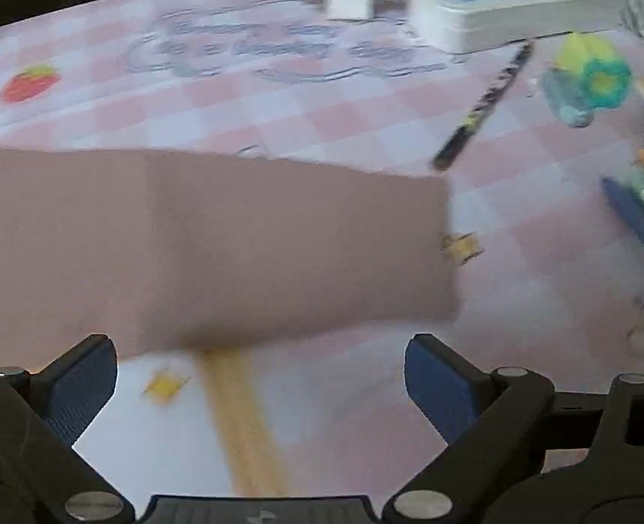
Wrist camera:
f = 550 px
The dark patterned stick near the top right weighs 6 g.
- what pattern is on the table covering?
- Pink and white checks
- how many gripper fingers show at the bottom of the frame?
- Two
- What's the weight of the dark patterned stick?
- The dark patterned stick weighs 6 g.
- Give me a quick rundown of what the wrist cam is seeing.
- The view looks down past two dark gripper fingers at a table with a pink and white checked cover. A flat brownish-pink piece comes in from the left across the middle. Toward the top right there's a dark patterned stick, a yellow and teal item and part of a white object.
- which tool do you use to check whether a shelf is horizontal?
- A spirit level
- Need depth of the point at pixel column 587, row 86 from the camera. Reply in plain English.
- It's 278 mm away.
